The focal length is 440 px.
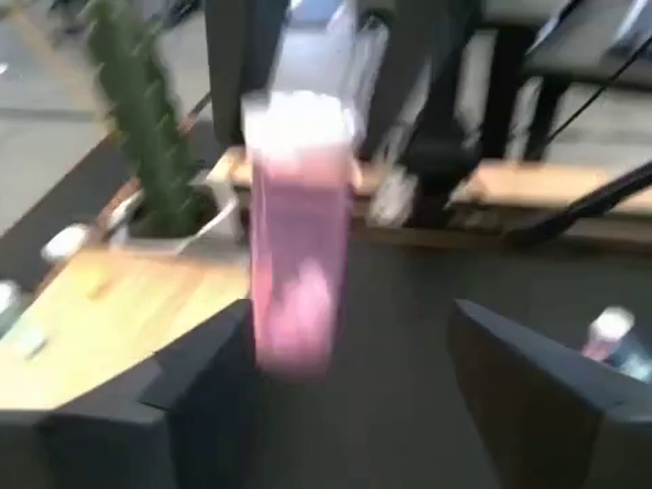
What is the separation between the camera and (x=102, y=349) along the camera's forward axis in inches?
13.84

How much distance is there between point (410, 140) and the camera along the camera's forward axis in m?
0.553

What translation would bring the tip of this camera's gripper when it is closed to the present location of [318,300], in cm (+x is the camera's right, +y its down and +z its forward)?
(-0.7, -0.6, 0.0)

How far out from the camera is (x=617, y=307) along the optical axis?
51.8cm

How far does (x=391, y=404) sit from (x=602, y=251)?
0.350 metres

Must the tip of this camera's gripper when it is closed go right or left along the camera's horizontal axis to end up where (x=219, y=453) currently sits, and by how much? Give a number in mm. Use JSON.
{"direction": "left", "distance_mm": 25}

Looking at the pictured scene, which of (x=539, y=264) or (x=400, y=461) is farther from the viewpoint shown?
(x=539, y=264)

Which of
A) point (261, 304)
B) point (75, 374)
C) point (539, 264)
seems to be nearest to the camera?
point (261, 304)

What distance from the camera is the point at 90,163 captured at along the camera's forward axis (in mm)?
2515

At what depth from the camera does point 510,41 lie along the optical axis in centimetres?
86.1

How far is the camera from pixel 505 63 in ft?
2.919

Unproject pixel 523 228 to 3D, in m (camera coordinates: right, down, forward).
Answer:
(0.260, -0.021, 0.590)

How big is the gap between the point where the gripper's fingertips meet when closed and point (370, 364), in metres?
0.398

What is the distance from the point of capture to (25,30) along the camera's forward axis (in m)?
4.442

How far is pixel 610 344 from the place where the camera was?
44.7cm

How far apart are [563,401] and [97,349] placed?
0.369m

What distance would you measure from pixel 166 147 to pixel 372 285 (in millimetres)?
300

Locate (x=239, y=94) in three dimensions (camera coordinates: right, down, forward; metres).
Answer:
(-0.020, -0.035, 0.103)

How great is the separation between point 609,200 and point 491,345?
548 millimetres

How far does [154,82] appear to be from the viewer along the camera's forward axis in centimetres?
39.0

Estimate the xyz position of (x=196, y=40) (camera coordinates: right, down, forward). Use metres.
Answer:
(-1.149, -1.807, 3.835)

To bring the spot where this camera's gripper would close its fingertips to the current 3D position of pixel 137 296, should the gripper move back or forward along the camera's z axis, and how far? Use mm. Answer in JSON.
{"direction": "forward", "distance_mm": 281}

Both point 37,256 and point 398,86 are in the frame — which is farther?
point 37,256

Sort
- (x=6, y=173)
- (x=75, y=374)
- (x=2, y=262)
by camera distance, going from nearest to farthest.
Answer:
(x=75, y=374) < (x=2, y=262) < (x=6, y=173)

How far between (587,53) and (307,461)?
89.5 cm

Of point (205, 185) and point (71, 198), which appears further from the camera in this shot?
point (71, 198)

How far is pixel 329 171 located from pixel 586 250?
0.592m
